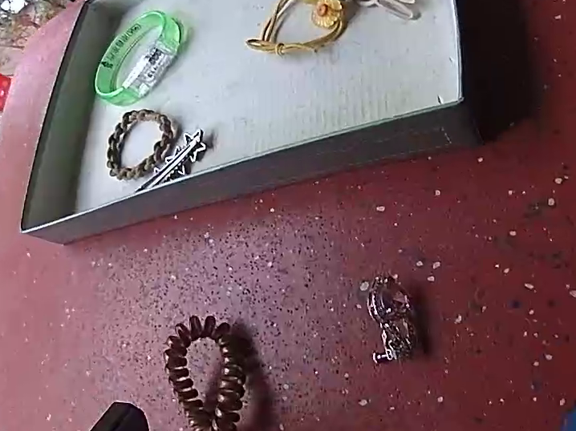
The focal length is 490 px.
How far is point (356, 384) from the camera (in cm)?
19.5
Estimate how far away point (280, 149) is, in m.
0.191
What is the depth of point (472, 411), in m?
0.173
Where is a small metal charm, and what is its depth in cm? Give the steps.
Pixel: (391, 308)
Endpoints: (389, 276), (396, 361)
Size in the image = sqrt((396 - 389)^2 + (361 - 276)^2) = 85 px
True size ≈ 3.2 cm
Depth = focal length * true size / size in the image = 490 * 3.2 / 85 = 18.4 cm
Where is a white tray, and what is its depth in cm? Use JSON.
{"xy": [378, 94], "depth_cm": 21.9}
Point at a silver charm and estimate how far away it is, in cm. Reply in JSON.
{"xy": [191, 148], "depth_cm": 25.4}
